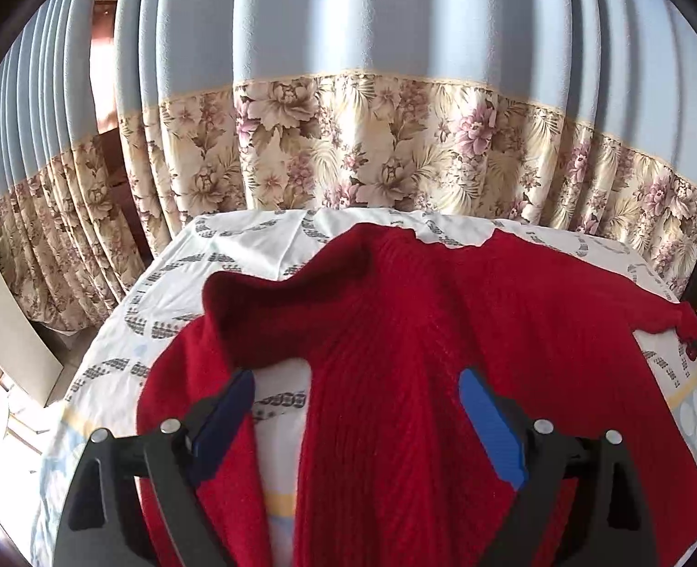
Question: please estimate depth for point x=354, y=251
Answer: 0.313 metres

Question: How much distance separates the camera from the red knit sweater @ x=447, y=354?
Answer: 0.213 metres

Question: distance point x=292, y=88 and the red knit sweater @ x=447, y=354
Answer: 0.619 metres

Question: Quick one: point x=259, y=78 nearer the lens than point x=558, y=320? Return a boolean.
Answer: false

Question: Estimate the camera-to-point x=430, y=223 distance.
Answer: 0.424 metres

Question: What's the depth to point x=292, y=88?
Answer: 0.519 metres

